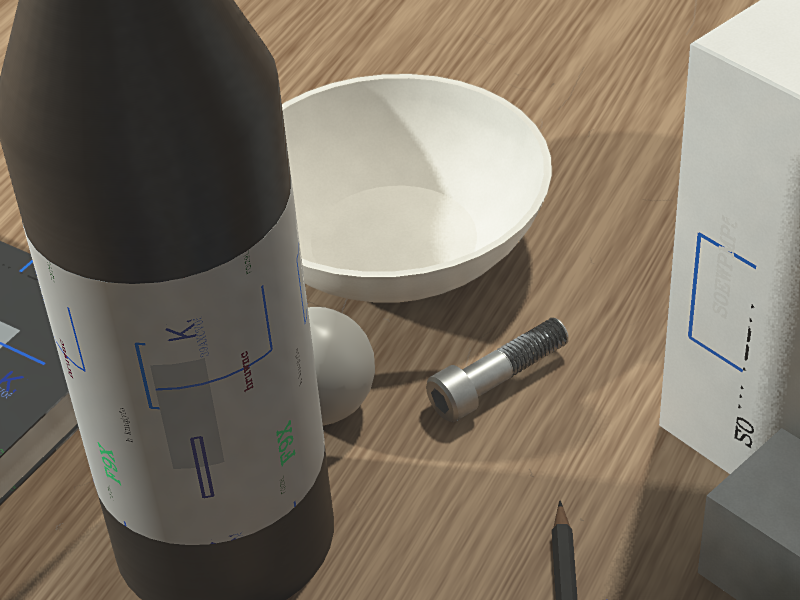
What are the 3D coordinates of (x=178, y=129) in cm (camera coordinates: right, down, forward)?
(-5.5, -4.3, 40.5)

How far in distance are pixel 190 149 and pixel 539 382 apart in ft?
0.763

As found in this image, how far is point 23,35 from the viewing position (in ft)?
1.332

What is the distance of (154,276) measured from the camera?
42.9 cm

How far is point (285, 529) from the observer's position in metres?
0.517

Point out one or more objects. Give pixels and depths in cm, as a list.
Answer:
- bowl (409, 184): 68.6 cm

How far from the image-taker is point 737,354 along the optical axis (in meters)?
0.529

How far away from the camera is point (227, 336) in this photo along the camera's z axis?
1.480 feet

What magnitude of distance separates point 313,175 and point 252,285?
0.781ft

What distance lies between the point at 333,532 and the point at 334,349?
2.49 inches

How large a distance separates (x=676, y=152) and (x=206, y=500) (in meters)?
0.301

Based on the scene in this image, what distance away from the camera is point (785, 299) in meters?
0.497

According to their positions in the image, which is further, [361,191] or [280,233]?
[361,191]

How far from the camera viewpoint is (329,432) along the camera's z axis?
0.591m

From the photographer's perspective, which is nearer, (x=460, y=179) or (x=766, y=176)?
(x=766, y=176)

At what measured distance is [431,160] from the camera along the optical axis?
68.6cm

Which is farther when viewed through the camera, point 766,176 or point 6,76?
point 766,176

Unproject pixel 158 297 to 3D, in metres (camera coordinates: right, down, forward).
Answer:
(-0.065, -0.001, 0.434)
